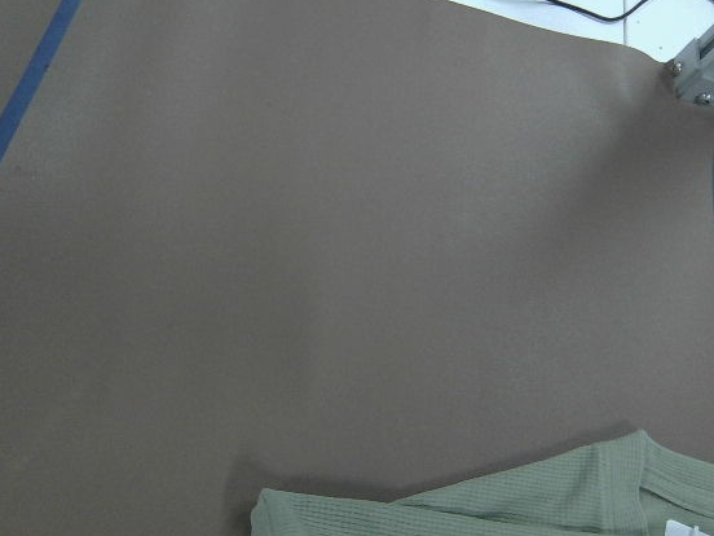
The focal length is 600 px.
> Depth estimate for the point at x=547, y=355, please. In cm, please.
31.0 cm
> Depth estimate for the point at x=325, y=443, please. In cm, please.
27.0 cm
> Depth estimate for the point at x=248, y=179, please. In cm, please.
31.2 cm
> Depth estimate for the point at x=377, y=121, please. In cm, please.
34.3 cm
> Depth estimate for the point at x=593, y=350, please. In cm, please.
31.6 cm
> Depth estimate for the point at x=307, y=518, please. In cm, please.
25.6 cm
> What's the length of the vector from the point at x=201, y=487 to the point at x=593, y=350 (cm)?
20.5 cm
> Estimate how far from the lens the point at x=201, y=487 is. In cm, please.
25.2 cm
